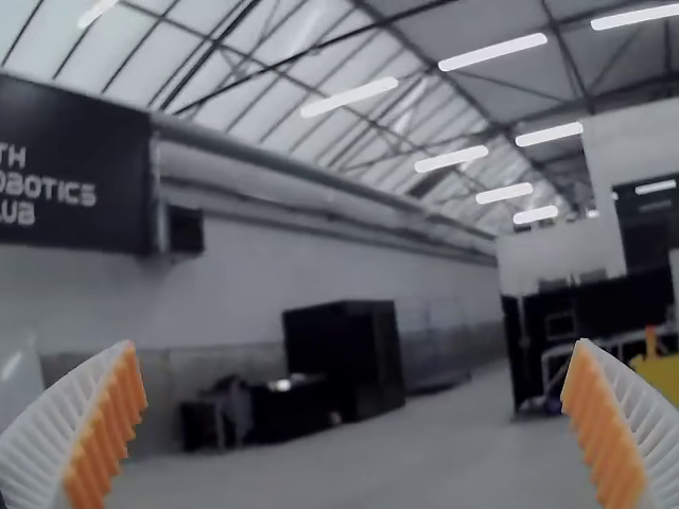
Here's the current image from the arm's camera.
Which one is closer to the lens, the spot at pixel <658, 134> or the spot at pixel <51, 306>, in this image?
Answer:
spot at pixel <51, 306>
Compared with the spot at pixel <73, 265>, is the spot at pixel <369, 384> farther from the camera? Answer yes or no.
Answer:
yes
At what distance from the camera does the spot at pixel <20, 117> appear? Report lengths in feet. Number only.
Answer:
8.2
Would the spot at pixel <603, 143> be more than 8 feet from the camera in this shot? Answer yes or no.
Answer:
yes
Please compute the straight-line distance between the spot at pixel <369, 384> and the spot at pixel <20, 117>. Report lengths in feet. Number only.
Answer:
9.3
